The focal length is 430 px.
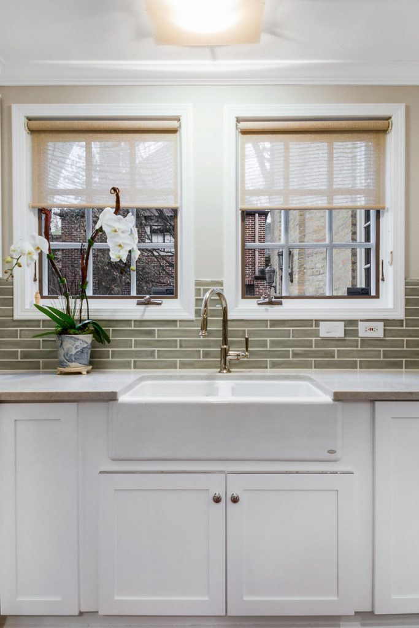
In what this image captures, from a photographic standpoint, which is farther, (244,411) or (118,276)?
(118,276)

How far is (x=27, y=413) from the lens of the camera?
1.61m

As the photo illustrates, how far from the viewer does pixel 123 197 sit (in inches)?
85.6

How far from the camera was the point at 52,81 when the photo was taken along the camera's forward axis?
2.13 metres

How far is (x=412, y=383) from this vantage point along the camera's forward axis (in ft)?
5.74

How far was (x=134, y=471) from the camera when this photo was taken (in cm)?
159

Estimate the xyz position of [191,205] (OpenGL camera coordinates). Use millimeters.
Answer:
(-93, 550, -2154)

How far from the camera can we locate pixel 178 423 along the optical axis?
1574mm

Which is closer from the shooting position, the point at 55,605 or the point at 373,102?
the point at 55,605

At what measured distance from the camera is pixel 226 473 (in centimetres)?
158

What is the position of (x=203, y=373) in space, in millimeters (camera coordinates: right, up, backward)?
(-31, -295, -2123)

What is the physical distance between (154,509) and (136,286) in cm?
114

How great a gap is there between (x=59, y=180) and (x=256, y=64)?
113 cm

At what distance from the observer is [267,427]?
157 cm

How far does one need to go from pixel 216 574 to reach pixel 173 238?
60.9 inches

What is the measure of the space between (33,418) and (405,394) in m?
1.39

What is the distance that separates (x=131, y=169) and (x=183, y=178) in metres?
0.28

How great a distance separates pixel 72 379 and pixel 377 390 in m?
1.27

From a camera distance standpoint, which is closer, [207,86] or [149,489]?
[149,489]

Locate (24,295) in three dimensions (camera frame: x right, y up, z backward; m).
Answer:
(-0.95, 0.09, -2.18)

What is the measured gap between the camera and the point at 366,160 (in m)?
2.17
